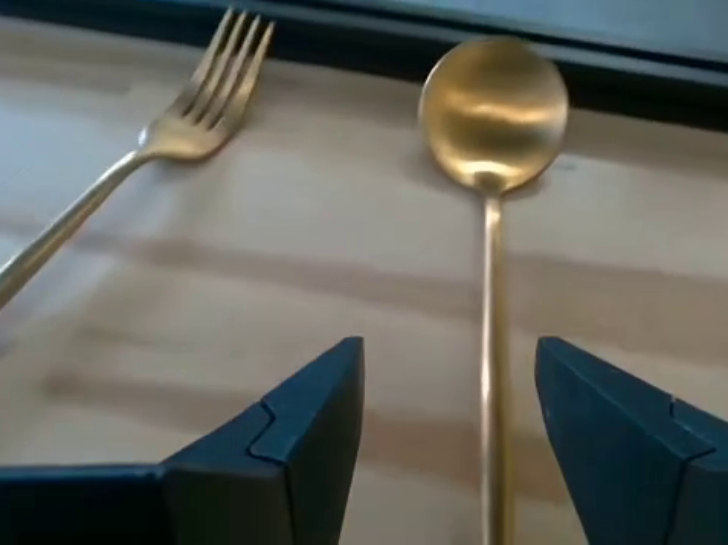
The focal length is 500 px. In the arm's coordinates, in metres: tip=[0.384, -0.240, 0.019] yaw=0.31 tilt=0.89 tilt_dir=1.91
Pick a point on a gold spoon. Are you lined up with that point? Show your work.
Gold spoon: pixel (495, 92)
Spot straight below the gripper: (453, 393)
Gap right in the picture ≈ 0.016 m
Gap up in the picture ≈ 0.097 m
Picture right, in the arm's axes = (cos(yaw), sin(yaw)) = (cos(0.31), sin(0.31)) = (0.952, 0.305)
Picture up, in the arm's axes = (-sin(yaw), cos(yaw)) = (-0.305, 0.952)
Move = gap right × picture right + gap up × picture up = 0.016 × (0.952, 0.305) + 0.097 × (-0.305, 0.952) = (-0.014, 0.097) m
Target = tip + move = (0.384, -0.240) + (-0.014, 0.097) = (0.370, -0.143) m
Distance to move = √((-0.014)² + 0.097²) = 0.098 m
Lined up (within 0.02 m)? 0.098 ≥ 0.02, so no
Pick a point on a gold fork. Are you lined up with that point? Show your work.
Gold fork: pixel (196, 125)
Spot straight below the gripper: (453, 393)
Gap right in the picture ≈ -0.088 m
Gap up in the picture ≈ 0.093 m
Picture right, in the arm's axes = (cos(yaw), sin(yaw)) = (cos(0.31), sin(0.31)) = (0.952, 0.305)
Picture up, in the arm's axes = (-sin(yaw), cos(yaw)) = (-0.305, 0.952)
Move = gap right × picture right + gap up × picture up = -0.088 × (0.952, 0.305) + 0.093 × (-0.305, 0.952) = (-0.112, 0.062) m
Target = tip + move = (0.384, -0.240) + (-0.112, 0.062) = (0.272, -0.178) m
Distance to move = √((-0.112)² + 0.062²) = 0.128 m
Lined up (within 0.02 m)? 0.128 ≥ 0.02, so no
